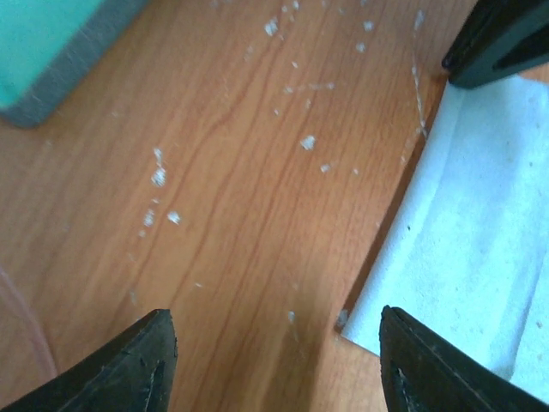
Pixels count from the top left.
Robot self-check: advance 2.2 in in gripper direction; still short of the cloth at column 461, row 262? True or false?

False

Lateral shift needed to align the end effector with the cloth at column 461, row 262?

Right 2.8 in

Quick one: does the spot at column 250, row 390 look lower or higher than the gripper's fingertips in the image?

Lower

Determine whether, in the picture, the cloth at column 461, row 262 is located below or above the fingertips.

Above

